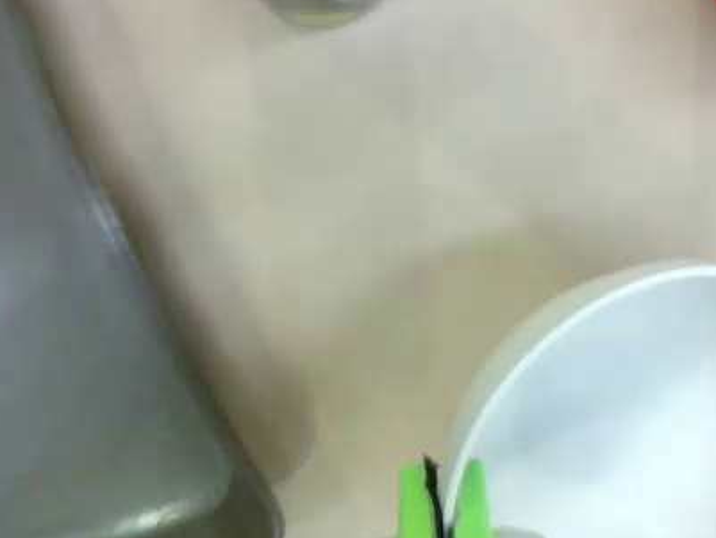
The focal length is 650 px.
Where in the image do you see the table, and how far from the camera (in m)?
(432, 168), 0.223 m

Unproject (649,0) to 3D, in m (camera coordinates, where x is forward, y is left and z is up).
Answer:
(0.215, -0.110, 0.102)

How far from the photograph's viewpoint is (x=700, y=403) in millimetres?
157

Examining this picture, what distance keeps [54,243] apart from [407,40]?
14.0cm

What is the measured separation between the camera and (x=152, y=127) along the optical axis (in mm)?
206

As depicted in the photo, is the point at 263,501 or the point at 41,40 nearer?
the point at 41,40

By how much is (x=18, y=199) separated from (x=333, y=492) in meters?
0.17

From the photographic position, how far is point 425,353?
243mm

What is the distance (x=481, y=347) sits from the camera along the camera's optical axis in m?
0.25

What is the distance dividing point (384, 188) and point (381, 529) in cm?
14.6

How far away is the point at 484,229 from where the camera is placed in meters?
0.23

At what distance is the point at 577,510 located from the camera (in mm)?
167

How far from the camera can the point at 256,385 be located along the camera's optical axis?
0.24m

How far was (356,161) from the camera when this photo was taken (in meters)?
0.22

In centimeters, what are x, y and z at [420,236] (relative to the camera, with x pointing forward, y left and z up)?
(23.0, -2.2, 1.1)

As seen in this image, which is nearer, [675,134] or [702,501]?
[702,501]

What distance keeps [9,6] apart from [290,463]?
0.20 m
